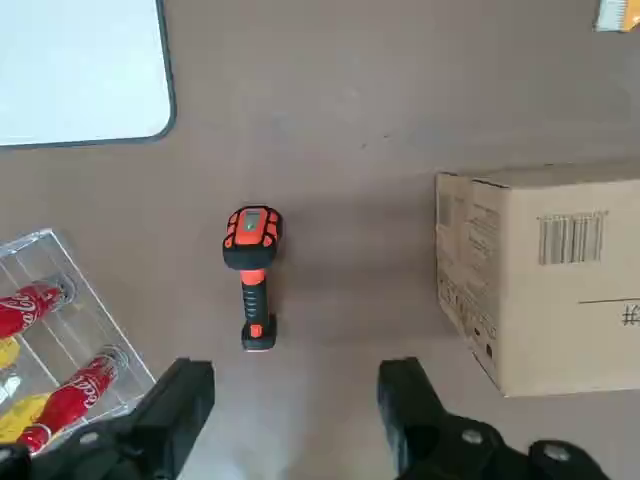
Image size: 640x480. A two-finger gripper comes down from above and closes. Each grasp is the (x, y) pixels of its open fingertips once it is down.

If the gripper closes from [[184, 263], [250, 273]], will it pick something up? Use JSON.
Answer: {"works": false, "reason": "slips"}

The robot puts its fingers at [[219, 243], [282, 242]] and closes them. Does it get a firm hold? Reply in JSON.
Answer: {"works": true}

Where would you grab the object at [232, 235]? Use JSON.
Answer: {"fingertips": [[217, 245], [285, 242]]}

